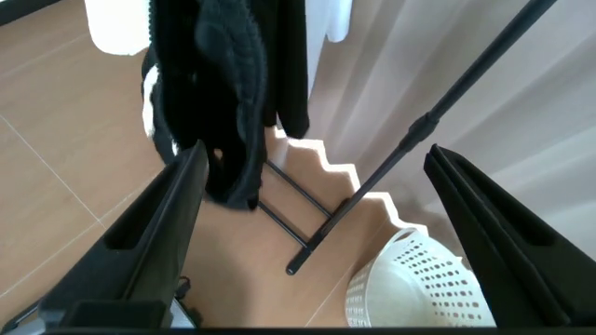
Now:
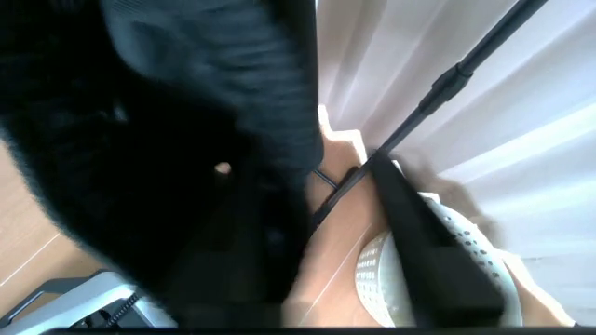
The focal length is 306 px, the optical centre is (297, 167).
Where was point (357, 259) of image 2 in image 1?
[346, 287]
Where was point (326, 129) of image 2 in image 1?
[323, 161]
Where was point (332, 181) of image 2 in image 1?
[327, 211]
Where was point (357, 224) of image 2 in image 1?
[348, 252]
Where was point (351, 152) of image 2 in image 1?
[346, 184]
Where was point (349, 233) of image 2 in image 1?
[341, 260]
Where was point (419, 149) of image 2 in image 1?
[406, 183]
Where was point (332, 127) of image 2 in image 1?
[329, 161]
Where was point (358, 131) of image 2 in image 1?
[352, 165]
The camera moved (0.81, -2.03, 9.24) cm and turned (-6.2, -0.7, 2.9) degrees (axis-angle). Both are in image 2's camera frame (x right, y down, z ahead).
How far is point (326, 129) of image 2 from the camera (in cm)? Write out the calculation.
Match in image 1: (323, 161)
Lens distortion: small
With the camera's turn undone = (323, 161) rotated by (6.2, 0.7, -2.9) degrees = (326, 126)
Disparity in y = 126 − 129 = -3 px, too small to triangulate
Depth ≈ 127.0 cm
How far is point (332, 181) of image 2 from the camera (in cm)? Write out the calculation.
Match in image 1: (327, 211)
Lens distortion: small
With the camera's turn undone = (327, 211) rotated by (6.2, 0.7, -2.9) degrees = (332, 176)
Disparity in y = 176 − 181 = -5 px, too small to triangulate
Depth ≈ 120.2 cm
